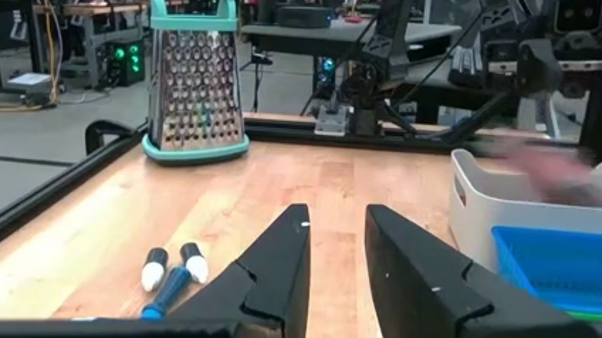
* **which nearer the surface at [115, 26] or the surface at [401, 259]:** The surface at [401, 259].
* **which nearer the surface at [22, 182] or the surface at [516, 181]:** The surface at [516, 181].
* **which nearer the surface at [36, 80] or the surface at [352, 293]:** The surface at [352, 293].
* **the surface at [19, 118] depth value:** 3.53 m.
